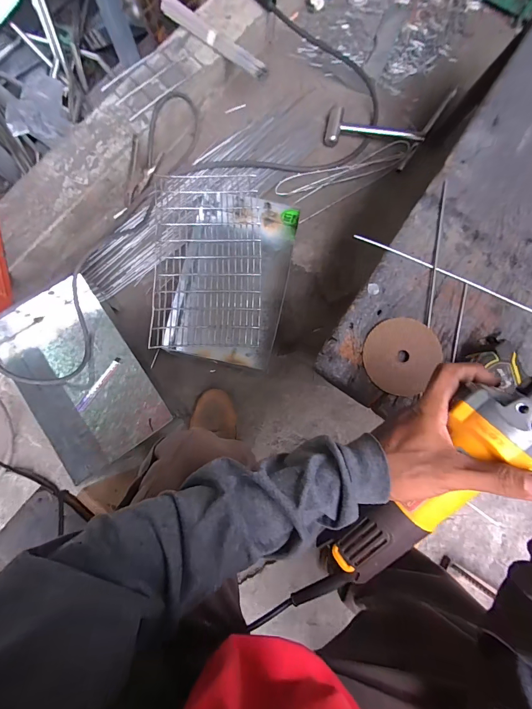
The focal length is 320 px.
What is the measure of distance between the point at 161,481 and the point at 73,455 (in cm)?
46.8

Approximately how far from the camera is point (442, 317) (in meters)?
0.434

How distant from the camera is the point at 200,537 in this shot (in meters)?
0.239

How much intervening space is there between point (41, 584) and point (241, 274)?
0.571 m

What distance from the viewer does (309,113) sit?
0.917 m

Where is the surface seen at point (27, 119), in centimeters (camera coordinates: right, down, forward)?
(-67.6, -66.5, 91.7)

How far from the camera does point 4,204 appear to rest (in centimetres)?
75.7

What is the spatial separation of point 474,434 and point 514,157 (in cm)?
44.9

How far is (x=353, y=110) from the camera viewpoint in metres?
0.912

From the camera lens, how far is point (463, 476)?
9.44 inches

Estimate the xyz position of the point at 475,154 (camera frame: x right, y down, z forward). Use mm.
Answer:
(299, -286, 461)

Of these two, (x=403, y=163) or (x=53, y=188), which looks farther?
(x=403, y=163)

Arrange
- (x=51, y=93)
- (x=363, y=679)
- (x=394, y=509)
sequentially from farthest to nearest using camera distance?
(x=51, y=93) → (x=363, y=679) → (x=394, y=509)

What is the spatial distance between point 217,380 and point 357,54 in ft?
3.306

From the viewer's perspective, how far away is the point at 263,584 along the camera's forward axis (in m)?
0.738

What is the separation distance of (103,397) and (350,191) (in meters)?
0.817

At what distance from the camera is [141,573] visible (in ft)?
0.753

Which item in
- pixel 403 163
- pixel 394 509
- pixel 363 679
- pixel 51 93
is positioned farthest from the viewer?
pixel 51 93

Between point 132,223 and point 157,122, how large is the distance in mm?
253

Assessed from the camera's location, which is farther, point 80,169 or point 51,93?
point 51,93

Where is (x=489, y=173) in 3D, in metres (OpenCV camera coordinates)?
(0.318, -0.258, 0.460)

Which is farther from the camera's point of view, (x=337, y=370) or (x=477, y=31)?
(x=477, y=31)

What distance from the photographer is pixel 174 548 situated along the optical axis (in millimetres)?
239
